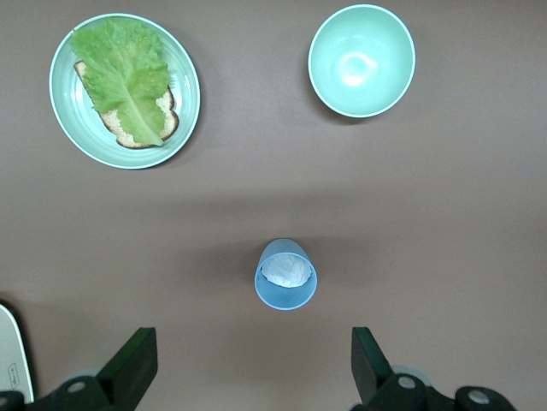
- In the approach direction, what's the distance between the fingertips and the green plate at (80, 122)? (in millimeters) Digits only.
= 313
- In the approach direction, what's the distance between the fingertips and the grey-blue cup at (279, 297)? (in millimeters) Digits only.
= 285
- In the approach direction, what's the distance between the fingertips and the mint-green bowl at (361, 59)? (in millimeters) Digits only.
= 319
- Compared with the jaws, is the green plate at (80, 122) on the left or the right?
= left
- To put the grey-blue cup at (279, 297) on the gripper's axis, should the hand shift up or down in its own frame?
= down
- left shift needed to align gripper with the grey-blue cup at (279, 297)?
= no
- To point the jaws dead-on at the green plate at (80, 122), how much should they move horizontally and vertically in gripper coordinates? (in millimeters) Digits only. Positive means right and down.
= (-265, -158)
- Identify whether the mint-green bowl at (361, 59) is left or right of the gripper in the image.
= right
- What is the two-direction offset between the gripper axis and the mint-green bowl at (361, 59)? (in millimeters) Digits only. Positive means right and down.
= (130, -244)
